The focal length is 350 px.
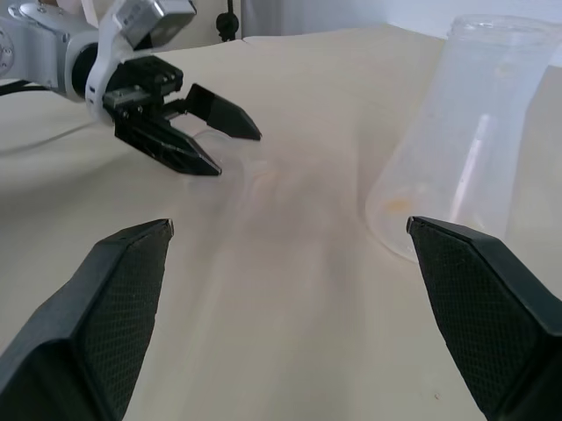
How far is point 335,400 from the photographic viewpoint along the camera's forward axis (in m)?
0.152

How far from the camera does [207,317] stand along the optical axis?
0.610 feet

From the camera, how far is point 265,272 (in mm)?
212

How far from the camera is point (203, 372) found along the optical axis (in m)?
0.162

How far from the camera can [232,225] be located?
0.800 ft

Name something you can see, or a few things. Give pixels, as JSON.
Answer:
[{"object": "bottle", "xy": [466, 149]}]

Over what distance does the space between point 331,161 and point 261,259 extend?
4.84 inches

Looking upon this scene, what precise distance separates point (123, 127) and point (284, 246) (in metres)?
0.135

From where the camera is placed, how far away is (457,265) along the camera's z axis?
0.077m

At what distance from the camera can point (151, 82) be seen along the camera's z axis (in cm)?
23.8

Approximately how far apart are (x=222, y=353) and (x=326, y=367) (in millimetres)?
51

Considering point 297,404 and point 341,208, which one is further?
point 341,208

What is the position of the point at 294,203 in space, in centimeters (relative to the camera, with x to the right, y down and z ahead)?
(1.4, -0.5, 26.1)

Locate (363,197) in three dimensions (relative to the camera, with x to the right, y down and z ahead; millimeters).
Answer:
(66, -9, 262)

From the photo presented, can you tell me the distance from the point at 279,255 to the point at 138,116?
13.3 centimetres

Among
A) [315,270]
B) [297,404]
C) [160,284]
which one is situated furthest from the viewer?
[315,270]

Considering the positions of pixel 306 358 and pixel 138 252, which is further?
pixel 306 358

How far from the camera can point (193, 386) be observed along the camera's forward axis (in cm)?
15.7
